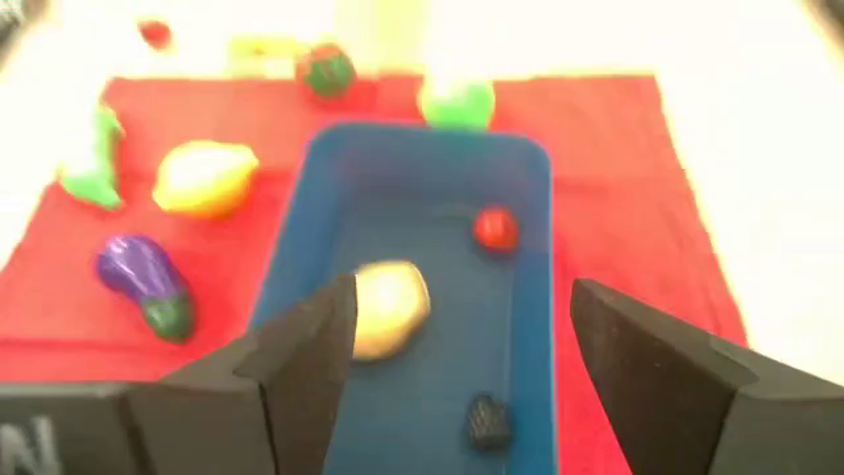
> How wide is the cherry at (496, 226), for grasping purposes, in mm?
26 mm
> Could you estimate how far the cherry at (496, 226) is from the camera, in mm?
252 mm
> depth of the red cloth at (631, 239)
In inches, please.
10.6 in
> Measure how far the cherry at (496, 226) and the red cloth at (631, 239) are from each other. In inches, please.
3.6 in
